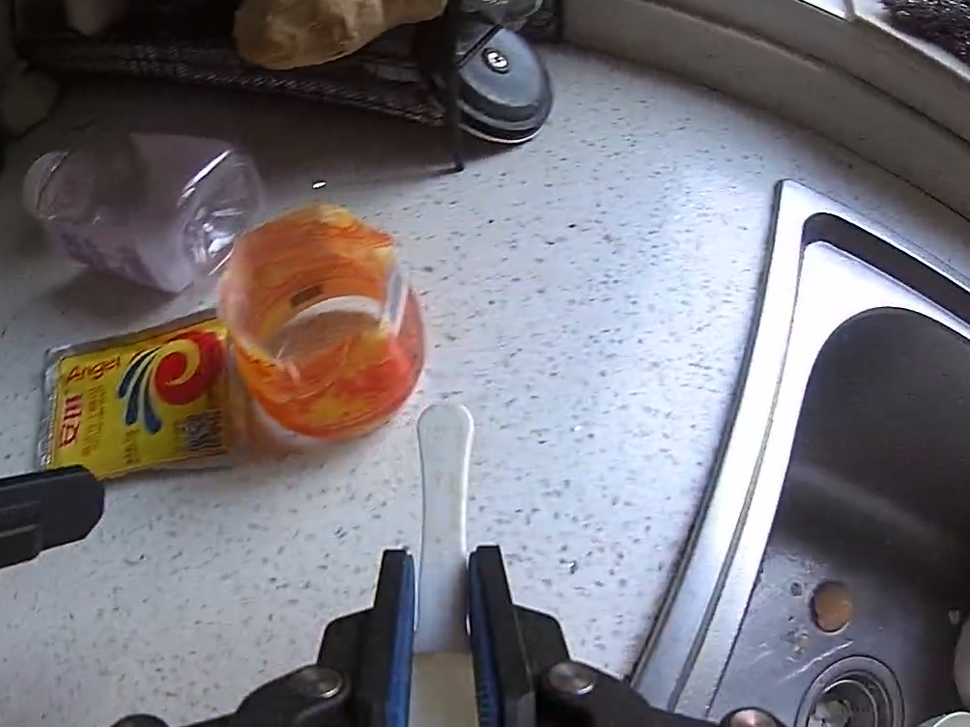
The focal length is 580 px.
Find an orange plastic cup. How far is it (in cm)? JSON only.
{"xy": [298, 280], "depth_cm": 18.0}
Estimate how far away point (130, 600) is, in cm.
17.2
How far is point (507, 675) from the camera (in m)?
0.08
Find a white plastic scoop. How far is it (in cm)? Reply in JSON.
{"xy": [442, 712], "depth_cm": 10.4}
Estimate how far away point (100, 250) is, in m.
0.23
